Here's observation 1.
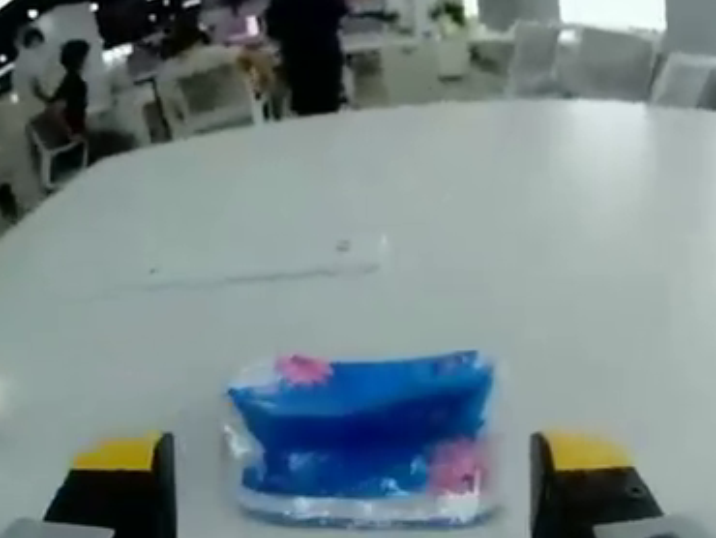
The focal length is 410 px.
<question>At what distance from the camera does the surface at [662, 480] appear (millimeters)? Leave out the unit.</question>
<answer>150</answer>
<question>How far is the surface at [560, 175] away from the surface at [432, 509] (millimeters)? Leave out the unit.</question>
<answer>432</answer>
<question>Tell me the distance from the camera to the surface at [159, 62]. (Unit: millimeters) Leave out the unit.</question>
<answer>2801</answer>
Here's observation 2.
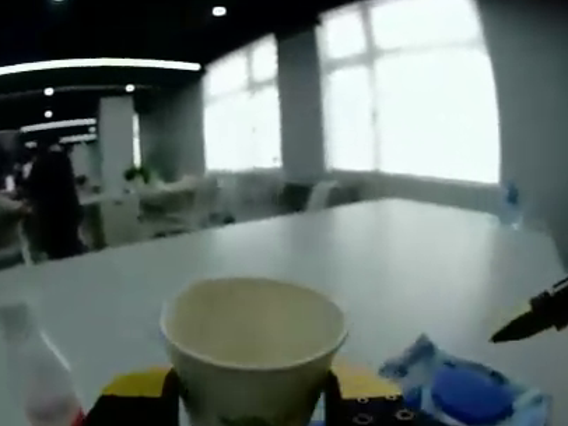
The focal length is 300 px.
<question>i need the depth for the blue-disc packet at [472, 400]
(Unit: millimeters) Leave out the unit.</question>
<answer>221</answer>
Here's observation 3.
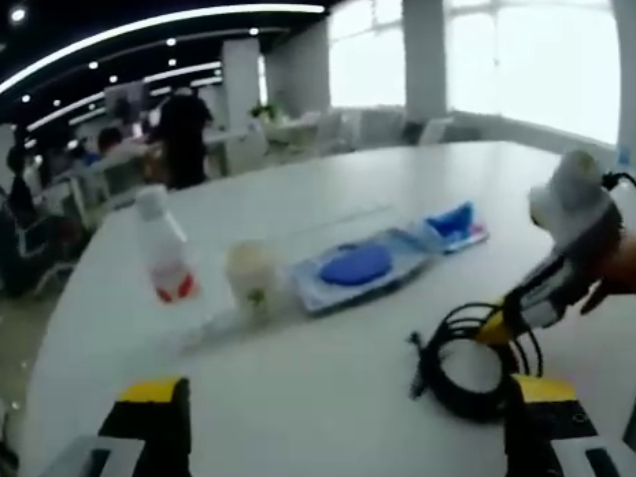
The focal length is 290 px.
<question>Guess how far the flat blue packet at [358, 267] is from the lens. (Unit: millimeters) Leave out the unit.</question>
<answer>389</answer>
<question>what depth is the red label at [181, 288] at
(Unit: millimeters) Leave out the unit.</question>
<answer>270</answer>
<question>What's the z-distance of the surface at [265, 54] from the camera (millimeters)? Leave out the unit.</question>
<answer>5658</answer>
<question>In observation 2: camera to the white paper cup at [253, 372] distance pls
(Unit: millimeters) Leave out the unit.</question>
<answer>72</answer>
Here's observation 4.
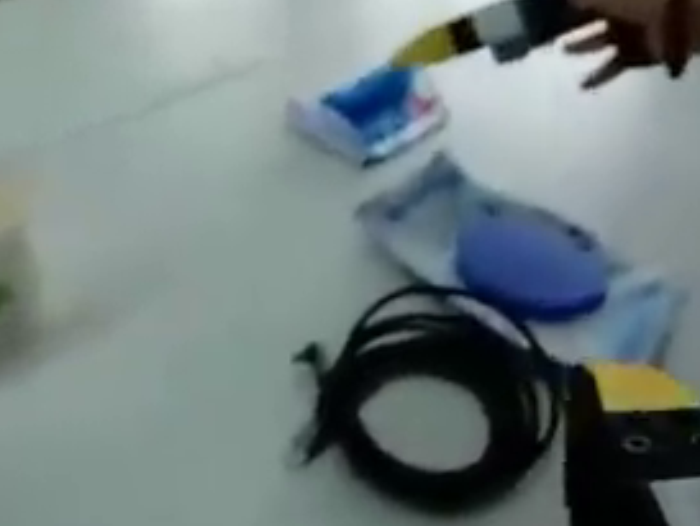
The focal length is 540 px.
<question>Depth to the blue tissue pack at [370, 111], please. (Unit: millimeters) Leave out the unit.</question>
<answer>460</answer>
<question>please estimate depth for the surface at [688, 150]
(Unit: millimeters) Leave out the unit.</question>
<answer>493</answer>
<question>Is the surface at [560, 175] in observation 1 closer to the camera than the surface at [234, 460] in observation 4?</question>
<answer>no</answer>
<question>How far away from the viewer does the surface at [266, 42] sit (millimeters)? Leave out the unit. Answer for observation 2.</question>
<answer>3360</answer>
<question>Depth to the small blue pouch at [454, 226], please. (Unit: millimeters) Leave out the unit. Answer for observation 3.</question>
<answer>466</answer>
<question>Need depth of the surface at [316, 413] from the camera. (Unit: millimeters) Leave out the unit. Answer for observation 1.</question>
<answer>192</answer>
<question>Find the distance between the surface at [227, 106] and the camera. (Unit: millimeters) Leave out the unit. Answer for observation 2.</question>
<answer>4082</answer>
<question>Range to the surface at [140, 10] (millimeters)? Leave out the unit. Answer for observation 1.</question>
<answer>2267</answer>
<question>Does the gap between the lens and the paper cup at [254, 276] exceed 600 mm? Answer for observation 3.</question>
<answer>no</answer>
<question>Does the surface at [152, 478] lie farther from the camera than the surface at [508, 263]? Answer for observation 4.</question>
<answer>no</answer>
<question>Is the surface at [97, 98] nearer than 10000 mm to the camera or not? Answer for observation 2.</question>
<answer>yes</answer>
